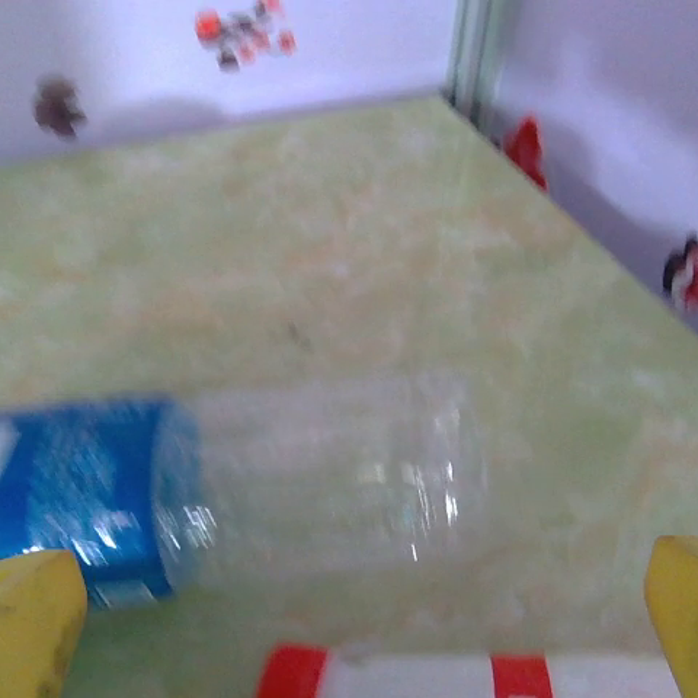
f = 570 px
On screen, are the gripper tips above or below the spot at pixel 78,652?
above
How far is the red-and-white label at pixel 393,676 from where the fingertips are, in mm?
around 100 millimetres
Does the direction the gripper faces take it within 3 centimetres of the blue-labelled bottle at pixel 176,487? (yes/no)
no
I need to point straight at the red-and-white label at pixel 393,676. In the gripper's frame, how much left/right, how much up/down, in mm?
right: 10 millimetres, then down: 89 millimetres
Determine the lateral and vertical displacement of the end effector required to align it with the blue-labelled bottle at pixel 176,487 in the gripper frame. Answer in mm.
left: 53 millimetres, then down: 33 millimetres
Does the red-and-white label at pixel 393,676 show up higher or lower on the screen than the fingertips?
lower
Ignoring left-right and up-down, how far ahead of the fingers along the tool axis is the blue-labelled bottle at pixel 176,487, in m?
around 0.063 metres
